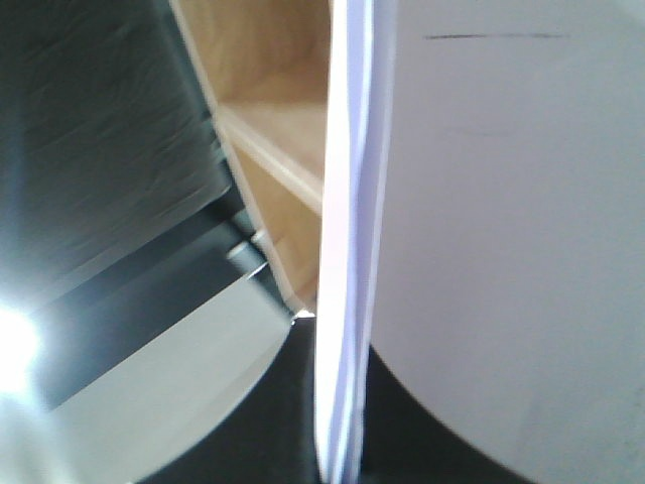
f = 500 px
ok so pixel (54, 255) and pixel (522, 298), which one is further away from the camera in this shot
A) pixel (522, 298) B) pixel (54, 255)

B) pixel (54, 255)

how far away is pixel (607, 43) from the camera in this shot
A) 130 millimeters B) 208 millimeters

B) 208 millimeters

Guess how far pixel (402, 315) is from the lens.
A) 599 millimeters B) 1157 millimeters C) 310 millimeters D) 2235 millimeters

C) 310 millimeters

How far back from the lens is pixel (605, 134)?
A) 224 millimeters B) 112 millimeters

A) 224 millimeters

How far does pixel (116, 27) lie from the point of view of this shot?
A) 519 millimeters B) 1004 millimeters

B) 1004 millimeters

